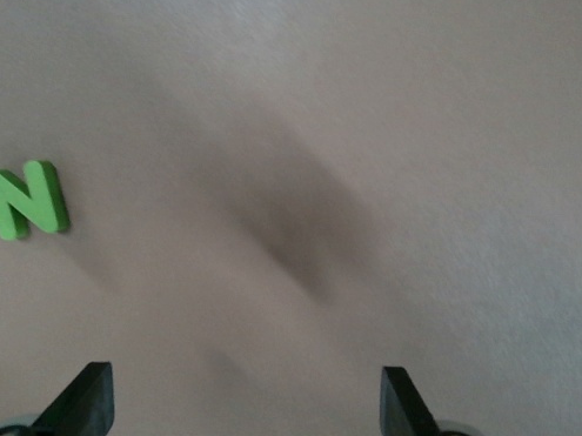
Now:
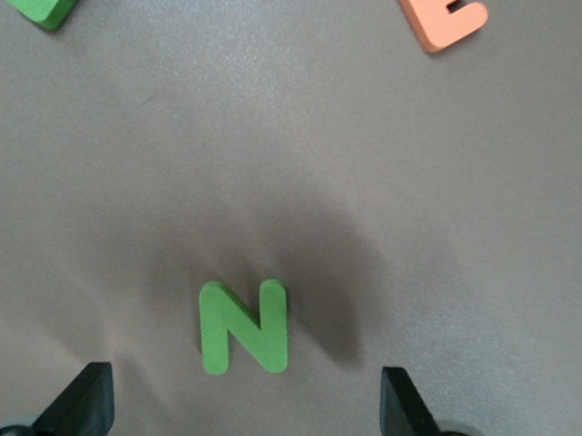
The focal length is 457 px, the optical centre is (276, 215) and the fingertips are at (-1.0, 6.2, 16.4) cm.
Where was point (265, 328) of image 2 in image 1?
[34, 197]
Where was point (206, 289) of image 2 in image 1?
out of view
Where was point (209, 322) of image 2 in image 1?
out of view
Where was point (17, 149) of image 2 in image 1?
out of view
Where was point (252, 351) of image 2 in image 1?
[29, 217]
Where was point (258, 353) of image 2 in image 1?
[34, 218]
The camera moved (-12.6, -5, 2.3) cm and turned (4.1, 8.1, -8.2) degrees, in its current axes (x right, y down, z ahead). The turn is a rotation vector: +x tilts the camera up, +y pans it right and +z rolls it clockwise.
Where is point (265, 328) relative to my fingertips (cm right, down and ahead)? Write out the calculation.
In image 1: (34, 197)
Lens distortion: small
Corrected for the turn = (34, 197) rotated by (-4.1, -8.1, 8.2) degrees = (-52, 187)
Disparity in x = -52 − 265 = -317 px
Pixels from centre = -52 − 276 = -328 px
Depth = (focal length × move right − pixels from centre × move ahead) ÷ disparity = (457 × (-12.6) − (-328) × 2.3) ÷ (-317) = (-5758.2 − (-754.4)) ÷ (-317) = -5003.8 ÷ (-317) = 15.8 cm
Right of the camera = (x − centre x) × depth ÷ focal length = (265 − 276) × 15.8 ÷ 457 = -0.4 cm
Down from the camera = (y − centre y) × depth ÷ focal length = (328 − 215) × 15.8 ÷ 457 = 3.9 cm
From the fingertips = (right, down, depth) − fingertips = (-0.4, 3.9, 15.8) − (-1.0, 6.2, 16.4) = (0.6, -2.3, -0.6) cm
If I closed now, would that point be between the fingertips? no
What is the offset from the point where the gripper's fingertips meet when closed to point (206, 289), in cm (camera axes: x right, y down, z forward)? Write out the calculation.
In image 1: out of view, so can't triangulate
Depth by eye ≈ 15.5 cm
Right of the camera = (x − centre x) × depth ÷ focal length = (206 − 276) × 15.5 ÷ 457 = -2.4 cm
Down from the camera = (y − centre y) × depth ÷ focal length = (289 − 215) × 15.5 ÷ 457 = 2.5 cm
From the fingertips = (right, down, depth) − fingertips = (-2.4, 2.5, 15.5) − (-1.0, 6.2, 16.4) = (-1.4, -3.7, -0.9) cm
If I closed now, would that point be between the fingertips? no
